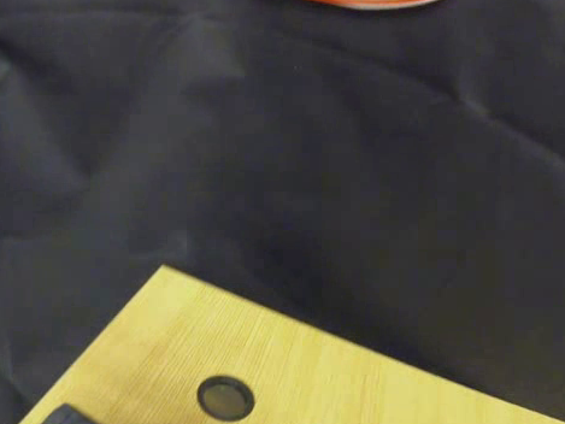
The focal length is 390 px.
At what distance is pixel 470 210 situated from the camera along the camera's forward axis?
1.174ft

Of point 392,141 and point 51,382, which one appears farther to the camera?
point 51,382

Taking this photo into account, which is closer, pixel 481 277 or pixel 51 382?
pixel 481 277

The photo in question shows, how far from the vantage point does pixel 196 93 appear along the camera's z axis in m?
0.40

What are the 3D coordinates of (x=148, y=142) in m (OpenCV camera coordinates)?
(-0.153, -0.098, 0.432)

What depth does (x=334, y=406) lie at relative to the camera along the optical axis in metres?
0.31

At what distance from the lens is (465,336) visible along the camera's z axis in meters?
0.40

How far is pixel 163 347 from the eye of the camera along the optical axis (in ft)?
1.03

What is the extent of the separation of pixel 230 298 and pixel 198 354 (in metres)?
0.10

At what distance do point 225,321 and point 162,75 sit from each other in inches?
12.22

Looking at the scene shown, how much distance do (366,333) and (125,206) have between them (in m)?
0.36

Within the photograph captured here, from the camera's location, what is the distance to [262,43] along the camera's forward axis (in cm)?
36.1

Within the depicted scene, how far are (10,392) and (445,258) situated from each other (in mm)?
767

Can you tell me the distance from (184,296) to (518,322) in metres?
0.39

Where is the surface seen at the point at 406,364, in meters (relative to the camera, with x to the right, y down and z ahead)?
(0.163, 0.203, 0.429)

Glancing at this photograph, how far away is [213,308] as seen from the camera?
388 millimetres

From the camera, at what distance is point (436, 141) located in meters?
0.35

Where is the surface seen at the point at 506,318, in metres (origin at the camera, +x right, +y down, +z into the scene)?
(0.263, 0.119, 0.373)

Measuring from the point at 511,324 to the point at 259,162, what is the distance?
0.35 m

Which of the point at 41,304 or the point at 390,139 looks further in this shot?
the point at 41,304

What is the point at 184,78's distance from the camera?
0.39 meters
